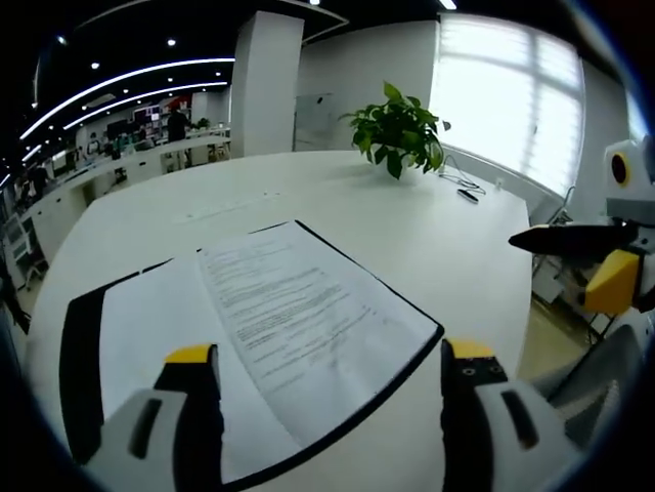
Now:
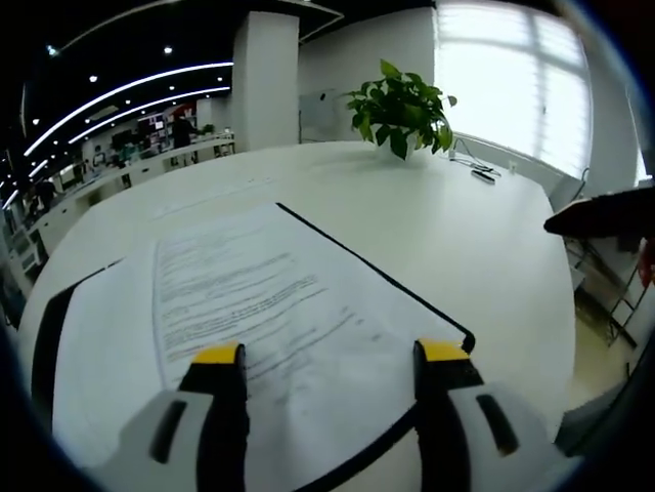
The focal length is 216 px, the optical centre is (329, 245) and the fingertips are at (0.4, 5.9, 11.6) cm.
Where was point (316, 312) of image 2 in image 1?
[347, 309]
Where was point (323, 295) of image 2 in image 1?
[350, 298]
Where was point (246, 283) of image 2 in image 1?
[291, 289]
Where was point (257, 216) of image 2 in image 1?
[282, 233]
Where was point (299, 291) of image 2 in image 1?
[332, 295]
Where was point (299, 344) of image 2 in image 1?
[338, 330]
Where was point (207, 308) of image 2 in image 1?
[266, 308]
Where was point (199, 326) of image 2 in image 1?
[263, 322]
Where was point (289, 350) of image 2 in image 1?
[332, 333]
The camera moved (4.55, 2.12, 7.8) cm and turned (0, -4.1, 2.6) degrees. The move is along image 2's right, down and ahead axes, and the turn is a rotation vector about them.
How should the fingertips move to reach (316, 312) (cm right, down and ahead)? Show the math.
In image 1: (347, 309)
Lens distortion: small
With the camera's turn undone = (347, 309) rotated by (0, 4.1, -2.6) degrees = (366, 308)
Parallax in x = 366 − 316 = 50 px
Pixels from centre = 366 − 329 = 37 px
Depth = (focal length × move right − pixels from centre × move ahead) / parallax = (216 × 4.55 − 37 × 7.8) / 50 = (982.8 − 288.6) / 50 = 694.2 / 50 = 13.9 cm
Right of the camera = (x − centre x) × depth / focal length = (316 − 329) × 13.9 / 216 = -0.8 cm
Down from the camera = (y − centre y) × depth / focal length = (312 − 245) × 13.9 / 216 = 4.3 cm
Offset = (right, down, depth) − fingertips = (-0.8, 4.3, 13.9) − (0.4, 5.9, 11.6) = (-1.2, -1.6, 2.3) cm
Would closing now pinch that exact spot? no
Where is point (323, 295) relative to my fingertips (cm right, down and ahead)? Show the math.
In image 1: (350, 298)
Lens distortion: small
With the camera's turn undone = (350, 298) rotated by (0, 4.1, -2.6) degrees = (368, 297)
Parallax in x = 368 − 323 = 45 px
Pixels from centre = 368 − 329 = 39 px
Depth = (focal length × move right − pixels from centre × move ahead) / parallax = (216 × 4.55 − 39 × 7.8) / 45 = (982.8 − 304.2) / 45 = 678.6 / 45 = 15.1 cm
Right of the camera = (x − centre x) × depth / focal length = (323 − 329) × 15.1 / 216 = -0.4 cm
Down from the camera = (y − centre y) × depth / focal length = (295 − 245) × 15.1 / 216 = 3.5 cm
Offset = (right, down, depth) − fingertips = (-0.4, 3.5, 15.1) − (0.4, 5.9, 11.6) = (-0.8, -2.4, 3.5) cm
Would closing now pinch that exact spot? no
